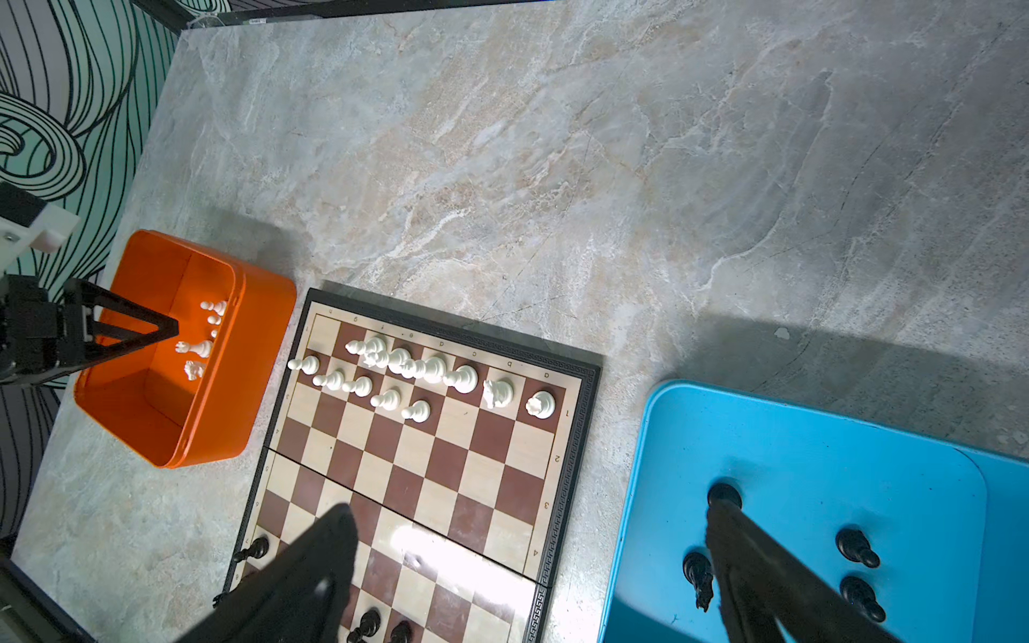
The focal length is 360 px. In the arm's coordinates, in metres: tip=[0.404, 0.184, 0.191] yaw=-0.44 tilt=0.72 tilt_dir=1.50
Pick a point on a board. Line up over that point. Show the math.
Board: pixel (455, 487)
Going straight down, the gripper lands at: (599, 439)
Offset right in the image ≈ -0.109 m
Offset up in the image ≈ -0.036 m
Image right, in the arm's axes = (cos(yaw), sin(yaw)) = (cos(-0.44), sin(-0.44)) = (0.905, -0.426)
Image up, in the arm's axes = (-sin(yaw), cos(yaw)) = (0.426, 0.905)
Move = offset right * image right + offset up * image up = -0.109 * (0.905, -0.426) + (-0.036) * (0.426, 0.905) = (-0.114, 0.014) m
Goal = tip + move = (0.404, 0.184) + (-0.114, 0.014) = (0.290, 0.198) m
Length of the move = sqrt((-0.114)^2 + 0.014^2) = 0.115 m
Lined up to begin with (within 0.02 m)? 0.115 >= 0.02, so no
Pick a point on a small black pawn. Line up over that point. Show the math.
Small black pawn: pixel (698, 574)
Going straight down, the gripper lands at: (599, 439)
Offset right in the image ≈ 0.058 m
Offset up in the image ≈ -0.070 m
Image right, in the arm's axes = (cos(yaw), sin(yaw)) = (cos(-0.44), sin(-0.44)) = (0.905, -0.426)
Image up, in the arm's axes = (-sin(yaw), cos(yaw)) = (0.426, 0.905)
Move = offset right * image right + offset up * image up = 0.058 * (0.905, -0.426) + (-0.070) * (0.426, 0.905) = (0.023, -0.088) m
Goal = tip + move = (0.404, 0.184) + (0.023, -0.088) = (0.427, 0.096) m
Length of the move = sqrt(0.023^2 + (-0.088)^2) = 0.091 m
Lined up to begin with (within 0.02 m)? 0.091 >= 0.02, so no
